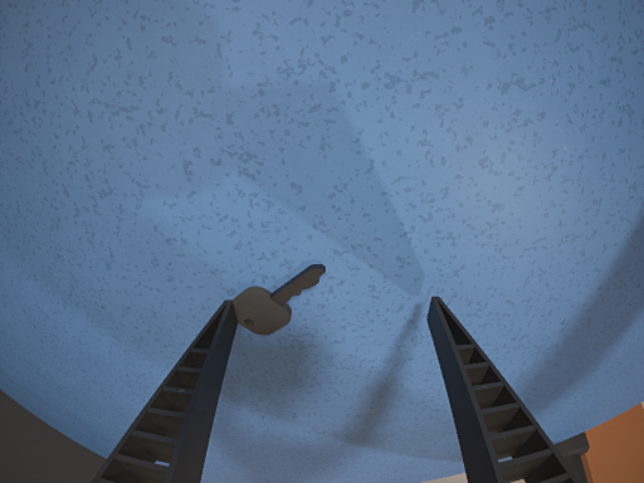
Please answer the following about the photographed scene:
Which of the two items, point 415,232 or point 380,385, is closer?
point 415,232

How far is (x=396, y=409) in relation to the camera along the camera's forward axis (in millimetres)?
183

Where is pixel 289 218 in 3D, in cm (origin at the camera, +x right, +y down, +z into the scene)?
(-1.0, -0.7, 10.3)

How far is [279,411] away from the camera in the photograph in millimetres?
191

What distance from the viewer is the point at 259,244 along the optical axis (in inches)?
4.33

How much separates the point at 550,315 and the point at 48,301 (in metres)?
0.265

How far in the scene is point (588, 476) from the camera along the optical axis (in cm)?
104.4

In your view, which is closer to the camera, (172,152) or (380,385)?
(172,152)

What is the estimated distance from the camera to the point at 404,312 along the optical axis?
0.128 metres

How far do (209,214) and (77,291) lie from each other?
3.82 inches

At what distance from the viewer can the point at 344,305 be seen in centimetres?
12.6

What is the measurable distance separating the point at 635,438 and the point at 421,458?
1.923 metres

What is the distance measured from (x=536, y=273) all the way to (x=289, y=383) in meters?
0.132

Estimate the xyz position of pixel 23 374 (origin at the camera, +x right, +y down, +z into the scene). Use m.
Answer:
(-0.321, 0.143, 0.232)

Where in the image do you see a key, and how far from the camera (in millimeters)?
(273, 306), 123 millimeters

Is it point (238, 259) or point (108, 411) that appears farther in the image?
point (108, 411)

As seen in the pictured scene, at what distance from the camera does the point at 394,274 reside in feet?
0.379

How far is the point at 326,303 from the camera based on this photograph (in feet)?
0.413
